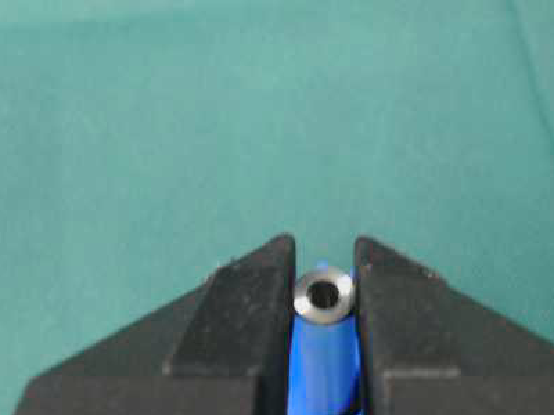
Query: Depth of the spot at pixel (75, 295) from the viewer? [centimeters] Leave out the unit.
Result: 26.7
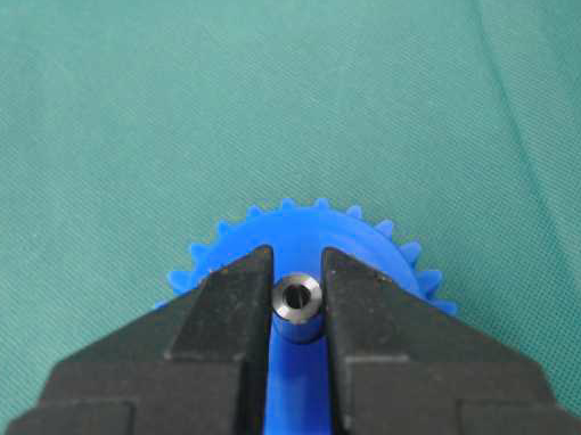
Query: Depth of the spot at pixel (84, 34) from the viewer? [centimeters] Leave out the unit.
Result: 27.0
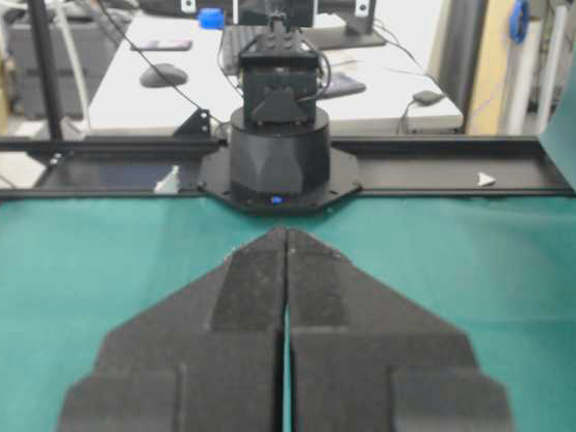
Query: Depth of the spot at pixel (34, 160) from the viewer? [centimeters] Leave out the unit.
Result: 91.8
